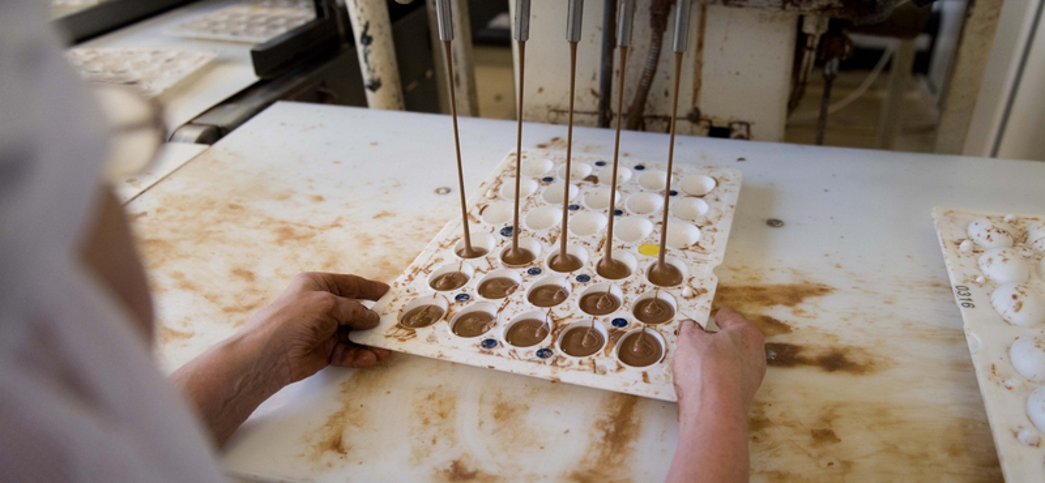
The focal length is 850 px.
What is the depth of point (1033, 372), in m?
0.588
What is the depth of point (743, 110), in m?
1.015
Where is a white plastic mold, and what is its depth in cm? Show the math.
Pixel: (585, 244)
Endpoints: (350, 336), (732, 218)
Apparent size = √((732 - 350)² + (336 - 218)²) = 400 px
Actual size ≈ 35.0 cm
Distance from the camera = focal length · actual size / apparent size = 850 · 35.0 / 400 = 74.4 cm
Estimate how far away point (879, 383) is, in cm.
63.3
